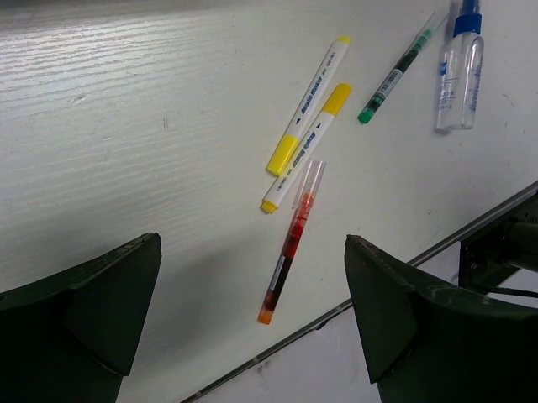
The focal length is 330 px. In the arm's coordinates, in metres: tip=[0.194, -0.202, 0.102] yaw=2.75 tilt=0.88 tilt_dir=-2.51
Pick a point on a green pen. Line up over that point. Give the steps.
Green pen: pixel (434, 23)
Spot straight below the gripper: (185, 210)
Offset right in the picture ~ 0.246 m
Offset up in the picture ~ 0.161 m
Picture right, in the arm's axes = (cos(yaw), sin(yaw)) = (cos(2.75), sin(2.75)) = (-0.924, 0.382)
Picture up, in the arm's axes = (-sin(yaw), cos(yaw)) = (-0.382, -0.924)
Move = offset right * picture right + offset up * picture up = 0.246 * (-0.924, 0.382) + 0.161 * (-0.382, -0.924) = (-0.289, -0.055) m
New position = tip + move = (0.194, -0.202) + (-0.289, -0.055) = (-0.095, -0.257) m
Length of the move = sqrt((-0.289)**2 + (-0.055)**2) = 0.294 m
Lined up already (within 0.02 m)? 0.294 >= 0.02, so no
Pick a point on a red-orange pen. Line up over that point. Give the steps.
Red-orange pen: pixel (314, 170)
Spot straight below the gripper: (185, 210)
Offset right in the picture ~ 0.108 m
Offset up in the picture ~ 0.025 m
Picture right, in the arm's axes = (cos(yaw), sin(yaw)) = (cos(2.75), sin(2.75)) = (-0.924, 0.382)
Picture up, in the arm's axes = (-sin(yaw), cos(yaw)) = (-0.382, -0.924)
Move = offset right * picture right + offset up * picture up = 0.108 * (-0.924, 0.382) + 0.025 * (-0.382, -0.924) = (-0.109, 0.018) m
New position = tip + move = (0.194, -0.202) + (-0.109, 0.018) = (0.085, -0.184) m
Length of the move = sqrt((-0.109)**2 + 0.018**2) = 0.110 m
Lined up already (within 0.02 m)? 0.110 >= 0.02, so no
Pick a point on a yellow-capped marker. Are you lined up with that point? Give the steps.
Yellow-capped marker: pixel (294, 133)
Spot straight below the gripper: (185, 210)
Offset right in the picture ~ 0.084 m
Offset up in the picture ~ 0.053 m
Picture right, in the arm's axes = (cos(yaw), sin(yaw)) = (cos(2.75), sin(2.75)) = (-0.924, 0.382)
Picture up, in the arm's axes = (-sin(yaw), cos(yaw)) = (-0.382, -0.924)
Move = offset right * picture right + offset up * picture up = 0.084 * (-0.924, 0.382) + 0.053 * (-0.382, -0.924) = (-0.098, -0.017) m
New position = tip + move = (0.194, -0.202) + (-0.098, -0.017) = (0.096, -0.219) m
Length of the move = sqrt((-0.098)**2 + (-0.017)**2) = 0.099 m
Lined up (within 0.02 m)? 0.099 >= 0.02, so no
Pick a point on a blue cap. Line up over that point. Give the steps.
Blue cap: pixel (469, 20)
Spot straight below the gripper: (185, 210)
Offset right in the picture ~ 0.270 m
Offset up in the picture ~ 0.161 m
Picture right, in the arm's axes = (cos(yaw), sin(yaw)) = (cos(2.75), sin(2.75)) = (-0.924, 0.382)
Picture up, in the arm's axes = (-sin(yaw), cos(yaw)) = (-0.382, -0.924)
Move = offset right * picture right + offset up * picture up = 0.270 * (-0.924, 0.382) + 0.161 * (-0.382, -0.924) = (-0.311, -0.046) m
New position = tip + move = (0.194, -0.202) + (-0.311, -0.046) = (-0.117, -0.248) m
Length of the move = sqrt((-0.311)**2 + (-0.046)**2) = 0.314 m
Lined up already (within 0.02 m)? 0.314 >= 0.02, so no
